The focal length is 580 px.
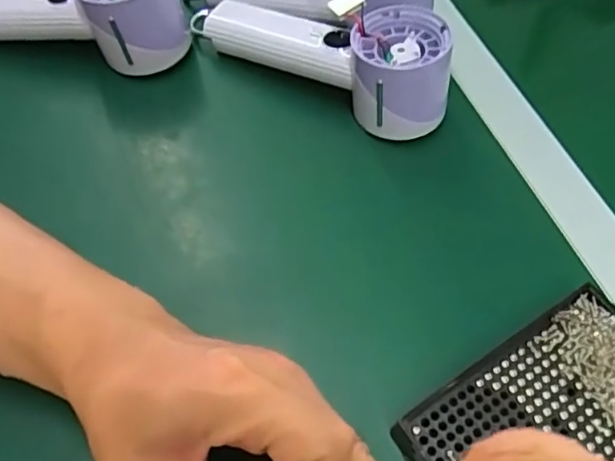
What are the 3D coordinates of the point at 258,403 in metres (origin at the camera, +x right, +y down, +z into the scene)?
(-0.017, 0.061, 0.206)

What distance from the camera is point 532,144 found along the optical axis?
52.4 cm

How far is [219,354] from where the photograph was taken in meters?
0.23

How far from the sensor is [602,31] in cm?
58.3

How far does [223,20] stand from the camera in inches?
16.61

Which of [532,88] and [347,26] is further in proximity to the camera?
[532,88]

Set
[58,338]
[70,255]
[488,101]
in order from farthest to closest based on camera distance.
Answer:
[488,101] > [70,255] > [58,338]

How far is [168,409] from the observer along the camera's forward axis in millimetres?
210

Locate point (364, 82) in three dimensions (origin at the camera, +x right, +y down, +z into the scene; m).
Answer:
(0.036, -0.093, 0.366)

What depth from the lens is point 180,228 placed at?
0.36 metres

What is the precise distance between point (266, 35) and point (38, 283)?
8.90 inches

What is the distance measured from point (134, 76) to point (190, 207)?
0.12 metres

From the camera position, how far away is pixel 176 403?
20.9 centimetres

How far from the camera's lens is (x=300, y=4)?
0.42 m

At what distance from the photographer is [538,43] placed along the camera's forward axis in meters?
0.58

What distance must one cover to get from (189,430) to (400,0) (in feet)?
0.95

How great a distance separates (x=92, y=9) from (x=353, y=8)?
163 mm

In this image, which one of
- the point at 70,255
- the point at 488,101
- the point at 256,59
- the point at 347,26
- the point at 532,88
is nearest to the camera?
the point at 70,255

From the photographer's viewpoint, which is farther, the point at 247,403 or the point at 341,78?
the point at 341,78

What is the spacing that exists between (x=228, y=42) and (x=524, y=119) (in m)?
0.26

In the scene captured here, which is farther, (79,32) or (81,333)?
(79,32)

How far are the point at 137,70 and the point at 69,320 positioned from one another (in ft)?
0.70

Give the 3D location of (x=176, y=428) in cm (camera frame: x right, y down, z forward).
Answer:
(-4.6, 7.0, 21.0)
